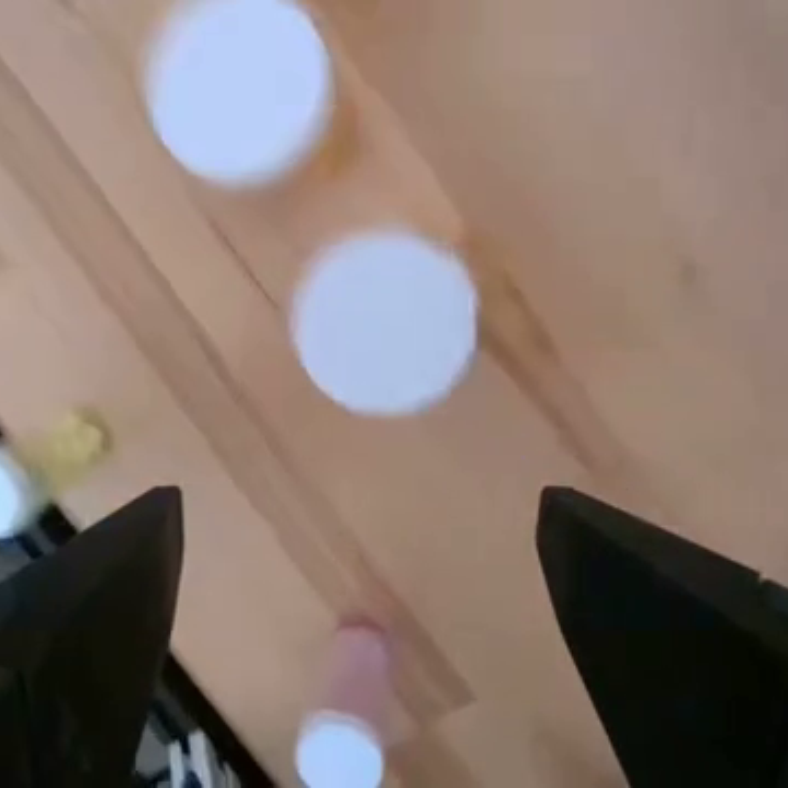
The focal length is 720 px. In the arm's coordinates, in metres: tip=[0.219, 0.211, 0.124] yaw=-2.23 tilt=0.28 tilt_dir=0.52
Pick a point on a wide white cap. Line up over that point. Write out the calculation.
Wide white cap: pixel (239, 75)
Where the gripper would land: (425, 401)
Offset right in the picture ~ -0.046 m
Offset up in the picture ~ 0.076 m
Picture right, in the arm's axes = (cos(yaw), sin(yaw)) = (cos(-2.23), sin(-2.23)) = (-0.612, -0.790)
Picture up, in the arm's axes = (-sin(yaw), cos(yaw)) = (0.790, -0.612)
Move = offset right * picture right + offset up * picture up = -0.046 * (-0.612, -0.790) + 0.076 * (0.790, -0.612) = (0.088, -0.010) m
Goal = tip + move = (0.219, 0.211) + (0.088, -0.010) = (0.307, 0.201) m
Length of the move = sqrt(0.088**2 + (-0.010)**2) = 0.089 m
Already lined up (within 0.02 m)? 0.089 >= 0.02, so no
